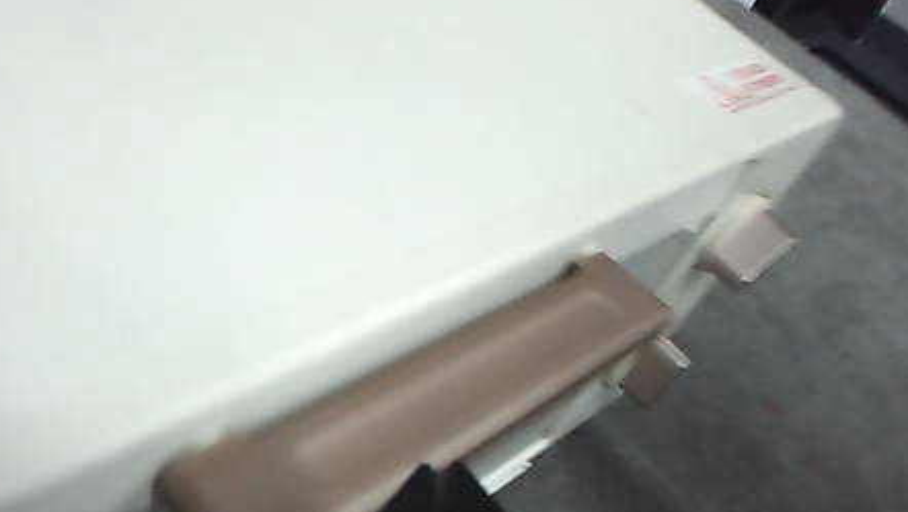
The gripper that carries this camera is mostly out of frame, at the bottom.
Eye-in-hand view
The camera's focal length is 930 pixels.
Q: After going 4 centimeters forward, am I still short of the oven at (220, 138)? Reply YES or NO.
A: YES
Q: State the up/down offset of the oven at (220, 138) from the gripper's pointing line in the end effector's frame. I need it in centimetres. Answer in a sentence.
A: Shift 2.4 centimeters up to line up.
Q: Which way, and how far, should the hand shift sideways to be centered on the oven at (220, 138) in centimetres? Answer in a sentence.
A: I'd say 5.1 centimeters left.
